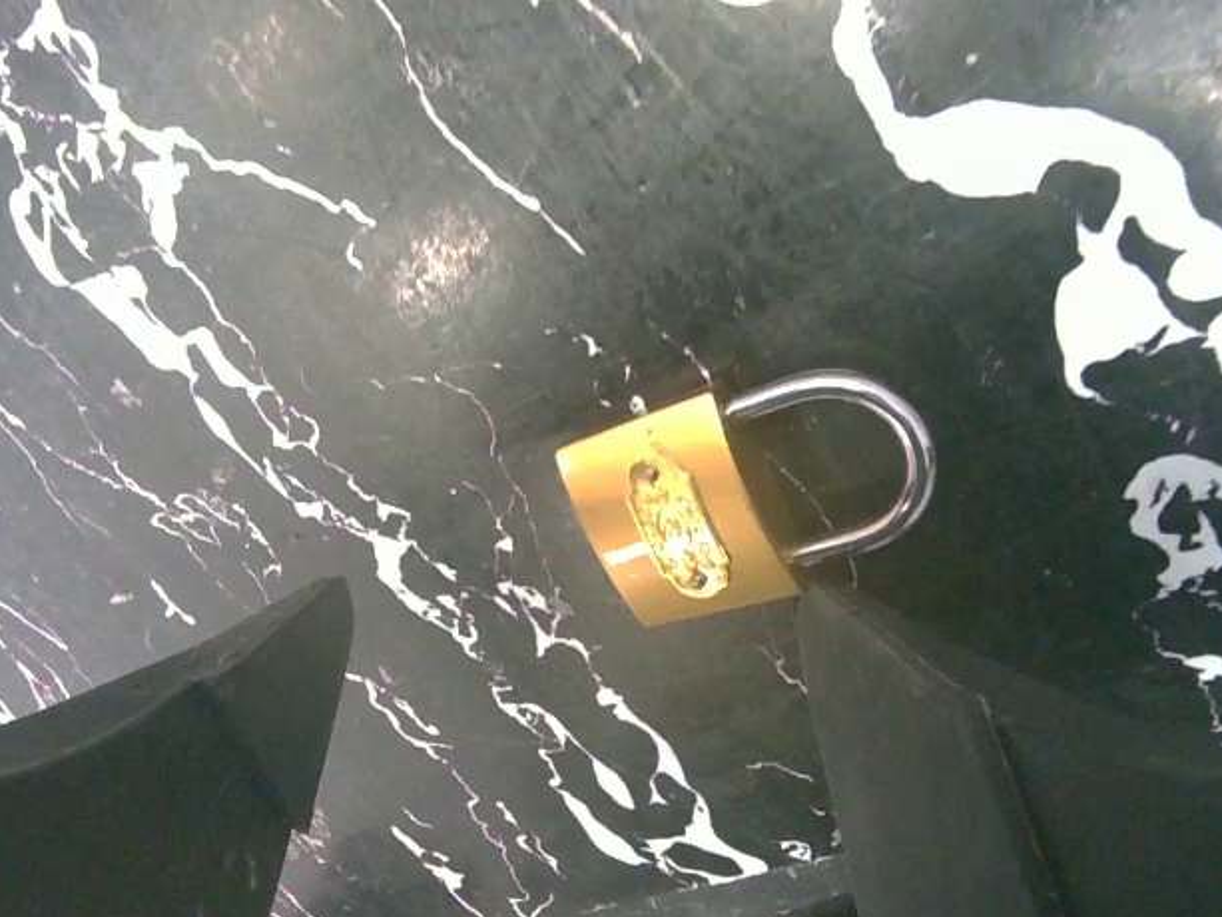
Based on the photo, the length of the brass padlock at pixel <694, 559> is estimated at 2.2 inches.
